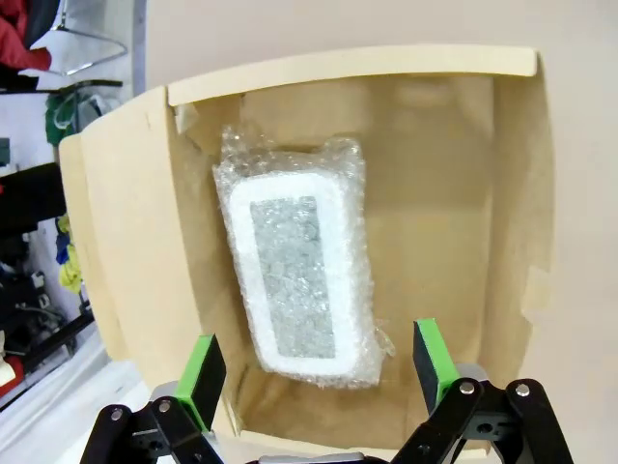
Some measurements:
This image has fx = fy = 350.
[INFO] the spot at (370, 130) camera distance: 22.6 cm
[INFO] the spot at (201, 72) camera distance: 24.5 cm
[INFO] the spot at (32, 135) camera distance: 146.4 cm
